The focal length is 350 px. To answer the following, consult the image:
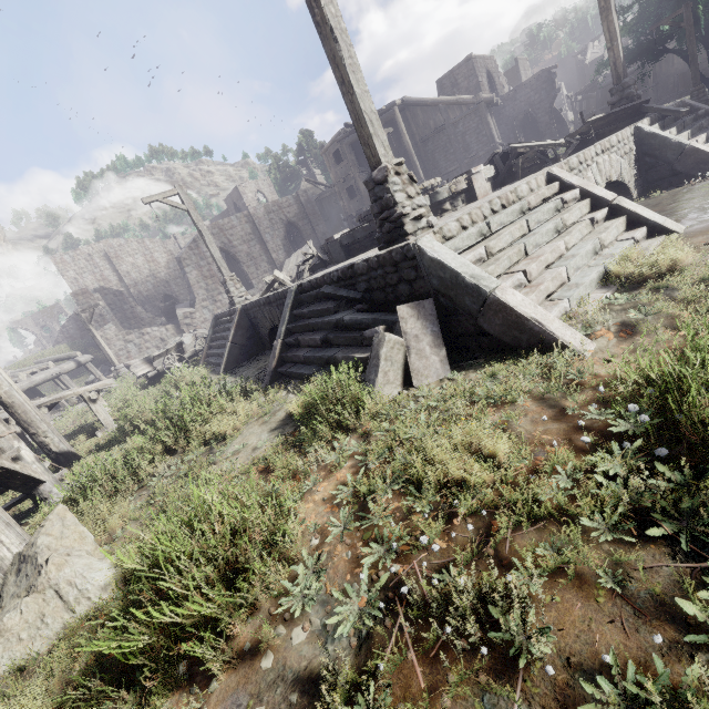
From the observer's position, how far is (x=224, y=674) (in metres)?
2.12

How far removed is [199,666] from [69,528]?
2.67 m

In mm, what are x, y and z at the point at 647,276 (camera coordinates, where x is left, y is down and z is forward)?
(-3636, -969, 4398)

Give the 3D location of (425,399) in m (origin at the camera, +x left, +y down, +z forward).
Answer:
(-0.79, 0.50, 3.94)

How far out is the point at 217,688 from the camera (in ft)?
6.79

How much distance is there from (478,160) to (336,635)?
30.2 m

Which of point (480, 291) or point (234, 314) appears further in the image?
point (234, 314)

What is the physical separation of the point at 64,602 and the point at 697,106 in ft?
54.8

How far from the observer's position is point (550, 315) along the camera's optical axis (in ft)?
13.2

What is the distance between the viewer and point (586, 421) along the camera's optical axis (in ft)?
9.30

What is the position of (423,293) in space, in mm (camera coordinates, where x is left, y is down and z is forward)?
(-960, -852, 4914)

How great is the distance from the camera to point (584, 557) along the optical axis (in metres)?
1.85

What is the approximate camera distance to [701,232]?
16.9ft

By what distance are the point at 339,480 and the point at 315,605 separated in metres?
1.16

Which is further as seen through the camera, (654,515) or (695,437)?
(695,437)

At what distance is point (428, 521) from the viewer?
7.49 feet

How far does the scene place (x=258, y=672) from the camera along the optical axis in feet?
6.72

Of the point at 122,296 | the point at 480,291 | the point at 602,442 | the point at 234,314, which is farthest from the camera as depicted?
the point at 122,296

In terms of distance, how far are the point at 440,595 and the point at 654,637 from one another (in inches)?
36.2

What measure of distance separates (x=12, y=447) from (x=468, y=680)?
7.40m

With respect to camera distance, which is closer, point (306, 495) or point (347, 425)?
point (306, 495)

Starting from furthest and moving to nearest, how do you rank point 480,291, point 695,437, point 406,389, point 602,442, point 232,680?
point 406,389 > point 480,291 > point 602,442 > point 695,437 > point 232,680

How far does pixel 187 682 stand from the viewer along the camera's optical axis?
7.15 feet
